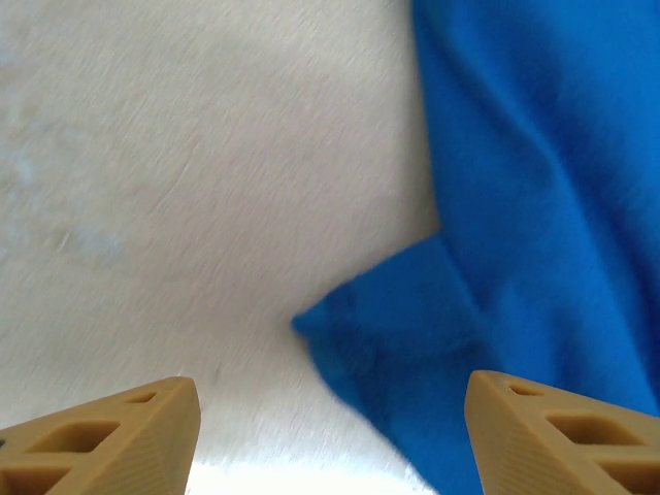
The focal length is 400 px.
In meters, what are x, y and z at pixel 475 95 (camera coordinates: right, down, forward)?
(0.047, -0.047, 0.126)

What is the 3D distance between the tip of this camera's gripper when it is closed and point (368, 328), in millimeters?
33

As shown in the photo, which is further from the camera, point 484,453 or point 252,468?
point 252,468

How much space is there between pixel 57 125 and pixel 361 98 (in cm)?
8.7

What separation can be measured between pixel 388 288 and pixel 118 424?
8.1 cm

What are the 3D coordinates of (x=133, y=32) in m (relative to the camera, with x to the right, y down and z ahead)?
(-0.054, -0.060, 0.112)

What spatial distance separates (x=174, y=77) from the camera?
0.115 m

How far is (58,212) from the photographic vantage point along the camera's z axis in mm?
108

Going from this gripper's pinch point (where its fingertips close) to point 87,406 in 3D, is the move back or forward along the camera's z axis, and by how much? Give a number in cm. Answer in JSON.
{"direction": "back", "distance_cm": 1.7}

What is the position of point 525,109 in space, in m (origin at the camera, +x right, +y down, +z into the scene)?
(0.064, -0.043, 0.127)

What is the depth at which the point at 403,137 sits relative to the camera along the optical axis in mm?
129

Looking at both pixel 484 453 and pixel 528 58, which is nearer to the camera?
pixel 484 453

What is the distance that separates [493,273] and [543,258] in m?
0.016

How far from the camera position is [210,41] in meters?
0.117

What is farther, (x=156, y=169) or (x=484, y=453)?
(x=156, y=169)

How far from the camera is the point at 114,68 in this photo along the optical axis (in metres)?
0.111

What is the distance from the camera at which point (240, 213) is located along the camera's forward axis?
11.9cm

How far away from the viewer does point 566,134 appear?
128mm

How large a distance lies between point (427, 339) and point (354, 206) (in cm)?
4.7

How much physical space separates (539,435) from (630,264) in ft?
0.322

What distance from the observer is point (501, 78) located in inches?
4.98

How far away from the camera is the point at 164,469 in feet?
0.251

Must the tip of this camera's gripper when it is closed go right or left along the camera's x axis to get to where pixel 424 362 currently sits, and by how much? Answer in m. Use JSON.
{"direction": "right", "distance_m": 0.030}

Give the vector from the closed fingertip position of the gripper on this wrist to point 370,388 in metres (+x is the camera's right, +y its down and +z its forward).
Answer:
(0.013, 0.011, 0.032)

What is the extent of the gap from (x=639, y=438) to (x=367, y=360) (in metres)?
0.072
